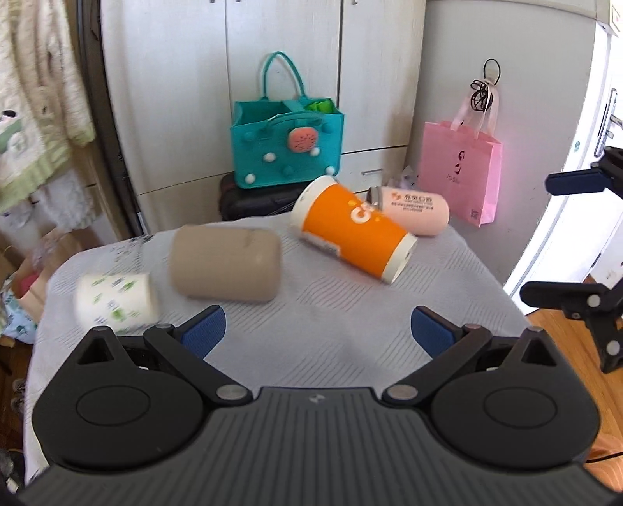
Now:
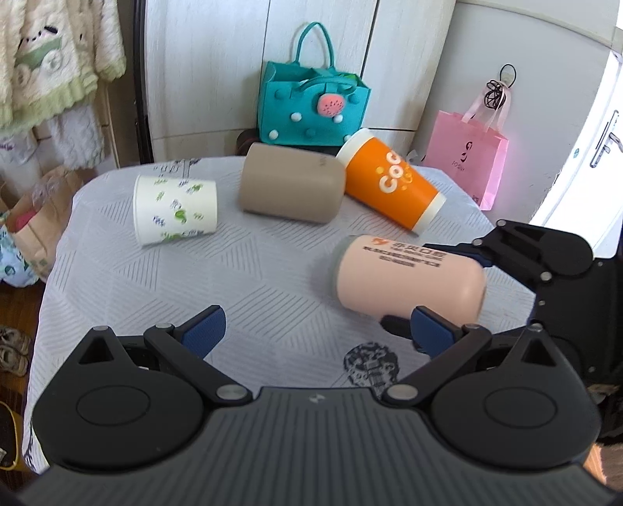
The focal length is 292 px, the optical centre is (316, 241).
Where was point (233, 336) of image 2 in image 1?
hidden
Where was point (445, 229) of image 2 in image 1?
[420, 276]
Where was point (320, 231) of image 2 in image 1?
[263, 310]
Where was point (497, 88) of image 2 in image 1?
[482, 88]
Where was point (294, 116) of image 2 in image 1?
[267, 156]
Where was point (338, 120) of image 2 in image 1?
[314, 153]
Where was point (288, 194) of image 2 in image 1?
[219, 279]
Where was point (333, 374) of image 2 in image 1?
hidden
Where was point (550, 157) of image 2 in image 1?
[549, 155]
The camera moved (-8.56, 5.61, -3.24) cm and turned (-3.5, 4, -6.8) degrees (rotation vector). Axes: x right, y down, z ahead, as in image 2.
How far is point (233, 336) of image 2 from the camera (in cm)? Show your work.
Match in image 1: hidden, so can't triangulate
Depth: about 21.9 cm
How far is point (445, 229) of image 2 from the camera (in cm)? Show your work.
Match in image 1: (420, 276)
Lens distortion: too large to triangulate
Depth: about 38.2 cm
